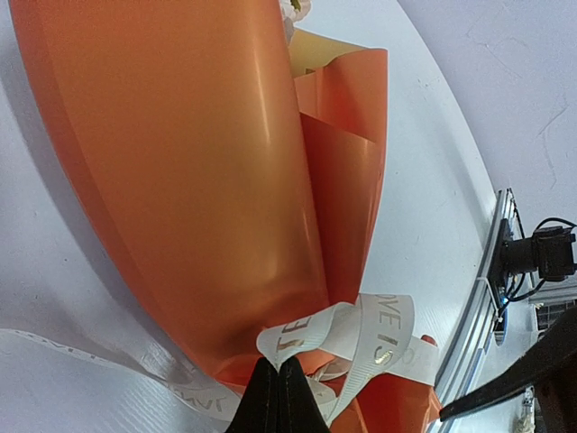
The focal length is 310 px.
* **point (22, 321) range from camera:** 10.4 cm
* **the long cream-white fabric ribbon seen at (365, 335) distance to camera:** 10.4 cm
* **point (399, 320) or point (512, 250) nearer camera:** point (399, 320)
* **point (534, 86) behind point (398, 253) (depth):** 13.3 cm
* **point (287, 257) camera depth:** 10.0 cm
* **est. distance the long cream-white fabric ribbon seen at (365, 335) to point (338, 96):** 13.0 cm
